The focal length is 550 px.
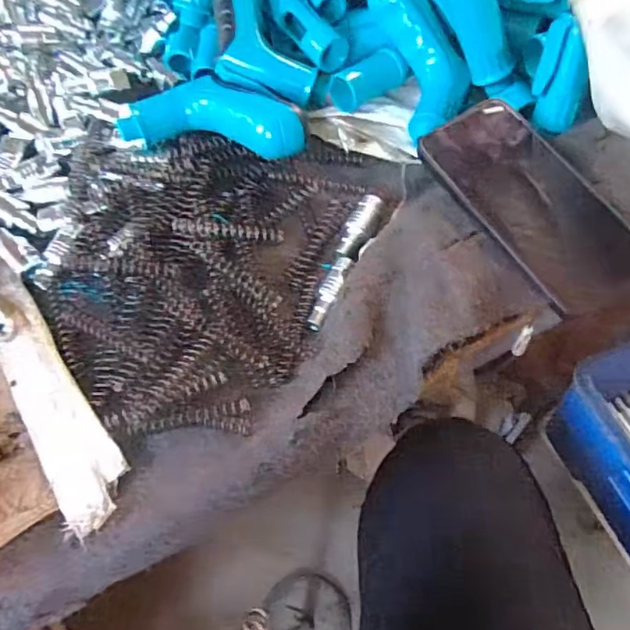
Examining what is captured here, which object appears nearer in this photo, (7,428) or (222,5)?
(7,428)

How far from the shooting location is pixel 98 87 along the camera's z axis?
0.472 m

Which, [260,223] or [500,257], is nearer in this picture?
[500,257]

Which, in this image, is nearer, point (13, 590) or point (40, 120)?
point (13, 590)

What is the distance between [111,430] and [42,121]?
0.930 feet

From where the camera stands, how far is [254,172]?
422 millimetres

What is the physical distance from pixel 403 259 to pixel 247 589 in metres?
0.667

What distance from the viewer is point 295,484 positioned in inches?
34.40

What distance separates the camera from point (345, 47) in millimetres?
445

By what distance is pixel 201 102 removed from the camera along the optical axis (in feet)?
1.353

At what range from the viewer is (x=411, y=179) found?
1.347 ft

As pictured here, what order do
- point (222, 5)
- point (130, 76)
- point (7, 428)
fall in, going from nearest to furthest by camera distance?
point (7, 428) → point (222, 5) → point (130, 76)

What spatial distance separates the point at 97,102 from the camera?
1.535 feet

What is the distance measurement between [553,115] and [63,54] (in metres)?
0.417

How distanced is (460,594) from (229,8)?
1.648ft

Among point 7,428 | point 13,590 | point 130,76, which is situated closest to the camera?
point 13,590

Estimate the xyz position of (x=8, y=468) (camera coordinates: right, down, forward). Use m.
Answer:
(-0.189, 0.095, 0.351)

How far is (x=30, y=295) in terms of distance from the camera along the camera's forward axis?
401 mm

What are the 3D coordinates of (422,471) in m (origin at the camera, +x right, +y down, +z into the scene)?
(0.098, 0.142, 0.494)

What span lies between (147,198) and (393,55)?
0.228 metres

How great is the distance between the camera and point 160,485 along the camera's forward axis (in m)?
0.335

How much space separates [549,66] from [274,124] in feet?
0.653

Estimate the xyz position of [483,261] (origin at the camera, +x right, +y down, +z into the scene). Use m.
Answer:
(0.105, -0.033, 0.338)
